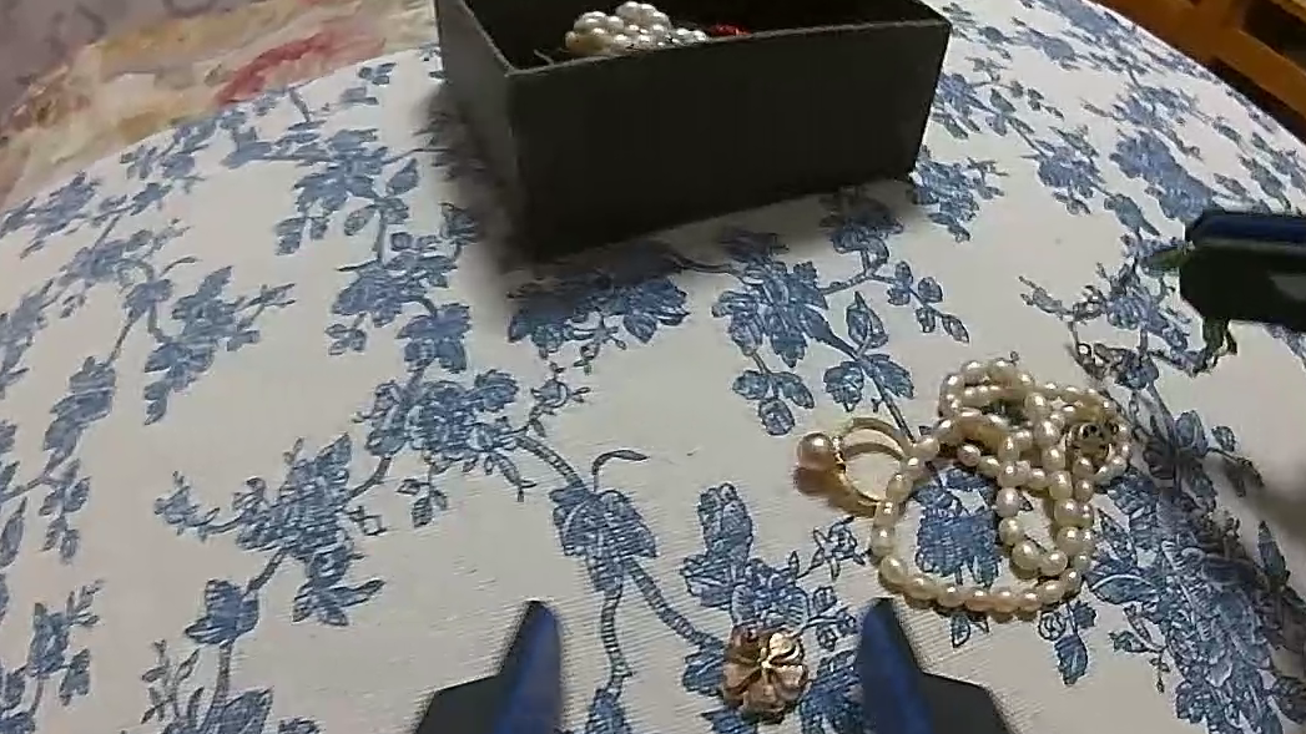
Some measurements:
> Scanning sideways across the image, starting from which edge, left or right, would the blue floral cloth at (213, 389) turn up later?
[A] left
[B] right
B
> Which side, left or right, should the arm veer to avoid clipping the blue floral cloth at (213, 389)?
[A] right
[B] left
A
